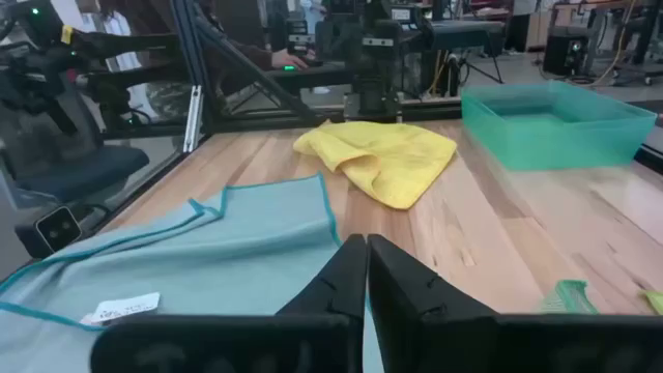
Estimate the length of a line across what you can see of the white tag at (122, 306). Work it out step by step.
Physical span ≈ 5.7 cm
Endpoints: (93, 314), (158, 298)
Span in pixels = √((158 - 93)² + (314 - 298)²) = 67 px
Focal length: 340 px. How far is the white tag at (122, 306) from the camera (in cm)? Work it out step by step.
Depth = focal length × physical span / span in pixels = 340 × 5.7 / 67 = 28.9 cm
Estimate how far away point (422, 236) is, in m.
0.36
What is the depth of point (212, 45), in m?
0.69
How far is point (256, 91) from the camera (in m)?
0.78
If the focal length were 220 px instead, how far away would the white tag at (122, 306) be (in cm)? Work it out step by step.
Depth = focal length × physical span / span in pixels = 220 × 5.7 / 67 = 18.7 cm
